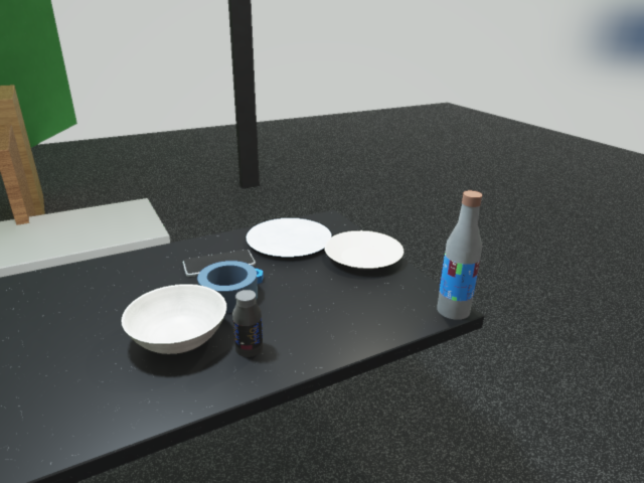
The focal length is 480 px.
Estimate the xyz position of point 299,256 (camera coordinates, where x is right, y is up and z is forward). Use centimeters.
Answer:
(-5.1, -3.3, 108.0)

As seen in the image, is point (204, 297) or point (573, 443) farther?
point (573, 443)

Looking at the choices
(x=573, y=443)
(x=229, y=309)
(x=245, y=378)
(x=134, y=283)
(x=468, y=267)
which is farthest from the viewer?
(x=573, y=443)

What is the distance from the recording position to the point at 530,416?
5.555 ft

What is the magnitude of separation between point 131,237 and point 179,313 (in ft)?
4.960

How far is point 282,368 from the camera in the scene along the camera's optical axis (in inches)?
29.65

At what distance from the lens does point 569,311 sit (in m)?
2.267

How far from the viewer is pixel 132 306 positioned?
807 mm

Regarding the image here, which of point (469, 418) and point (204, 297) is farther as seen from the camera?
point (469, 418)

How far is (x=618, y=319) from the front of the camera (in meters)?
2.216

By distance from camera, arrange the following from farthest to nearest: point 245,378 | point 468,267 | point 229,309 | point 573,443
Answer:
point 573,443
point 229,309
point 468,267
point 245,378

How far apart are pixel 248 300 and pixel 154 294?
0.686 ft

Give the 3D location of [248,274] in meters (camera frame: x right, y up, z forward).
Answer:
(-0.140, -0.062, 0.913)

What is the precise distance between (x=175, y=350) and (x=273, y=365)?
15.1cm

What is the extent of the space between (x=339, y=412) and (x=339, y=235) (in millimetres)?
838

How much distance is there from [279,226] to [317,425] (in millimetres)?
802

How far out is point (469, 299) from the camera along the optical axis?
0.862m

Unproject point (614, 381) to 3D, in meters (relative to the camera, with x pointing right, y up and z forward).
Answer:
(1.119, -0.537, 1.852)

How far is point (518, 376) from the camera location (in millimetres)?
1868

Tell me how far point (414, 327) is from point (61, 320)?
0.622 m

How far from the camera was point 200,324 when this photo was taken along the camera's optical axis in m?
0.841

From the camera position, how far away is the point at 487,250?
2.809m

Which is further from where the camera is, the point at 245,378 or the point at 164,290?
the point at 164,290
